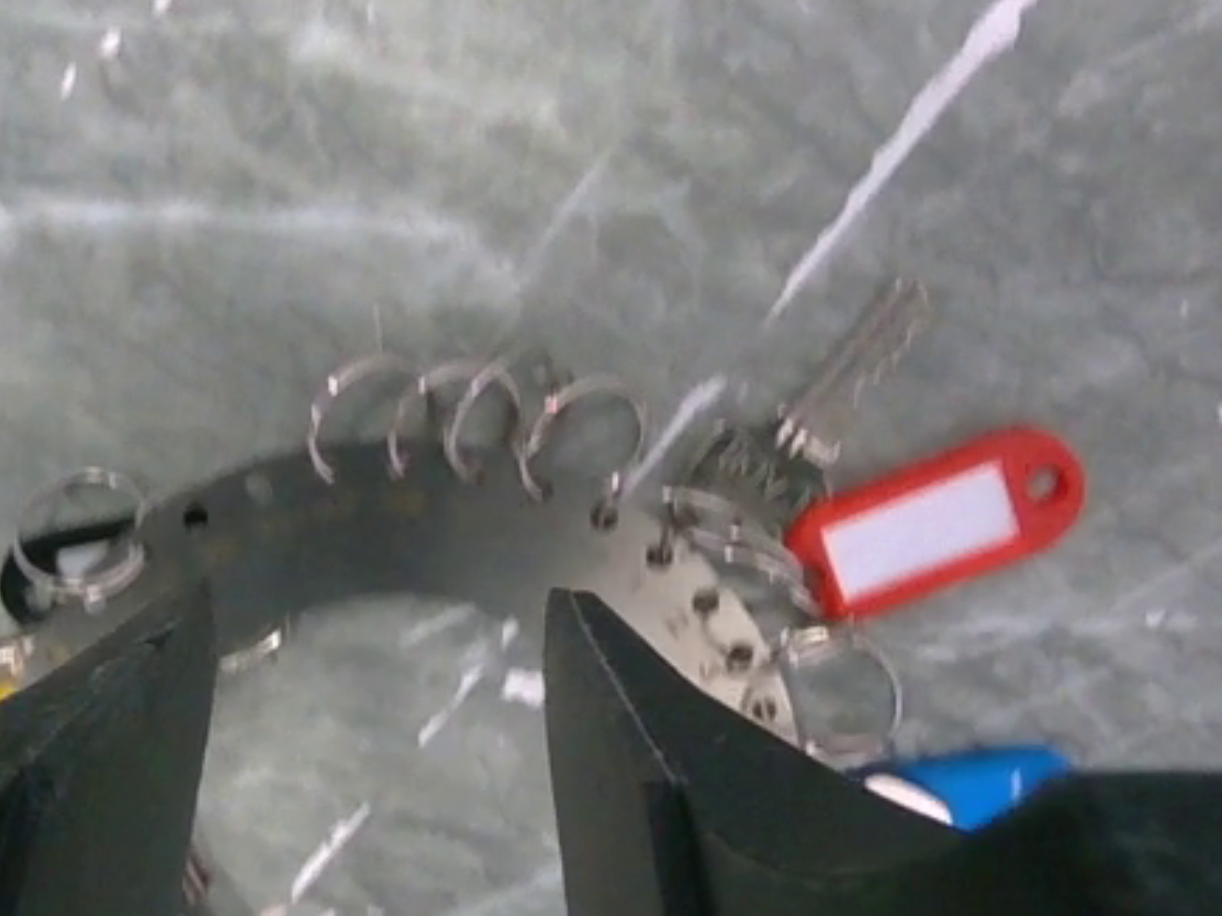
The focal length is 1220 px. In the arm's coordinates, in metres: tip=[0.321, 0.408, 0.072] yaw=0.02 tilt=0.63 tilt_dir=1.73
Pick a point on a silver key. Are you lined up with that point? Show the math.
Silver key: pixel (768, 462)
Going straight down, the gripper lands at: (429, 493)
Offset right in the picture ≈ 0.055 m
Offset up in the picture ≈ 0.005 m
Picture right, in the arm's axes = (cos(yaw), sin(yaw)) = (cos(0.02), sin(0.02)) = (1.000, 0.020)
Picture up, in the arm's axes = (-sin(yaw), cos(yaw)) = (-0.020, 1.000)
Move = offset right × picture right + offset up × picture up = 0.055 × (1.000, 0.020) + 0.005 × (-0.020, 1.000) = (0.055, 0.006) m
New position = tip + move = (0.321, 0.408) + (0.055, 0.006) = (0.376, 0.414) m
Length of the move = √(0.055² + 0.006²) = 0.055 m
Lined up (within 0.02 m)? 0.055 ≥ 0.02, so no
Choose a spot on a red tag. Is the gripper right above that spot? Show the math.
Red tag: pixel (964, 512)
Going straight down, the gripper lands at: (429, 493)
Offset right in the picture ≈ 0.087 m
Offset up in the picture ≈ -0.003 m
Picture right, in the arm's axes = (cos(yaw), sin(yaw)) = (cos(0.02), sin(0.02)) = (1.000, 0.020)
Picture up, in the arm's axes = (-sin(yaw), cos(yaw)) = (-0.020, 1.000)
Move = offset right × picture right + offset up × picture up = 0.087 × (1.000, 0.020) + (-0.003) × (-0.020, 1.000) = (0.087, -0.001) m
New position = tip + move = (0.321, 0.408) + (0.087, -0.001) = (0.408, 0.407) m
Length of the move = √(0.087² + (-0.001)²) = 0.087 m
Lined up (within 0.02 m)? 0.087 ≥ 0.02, so no
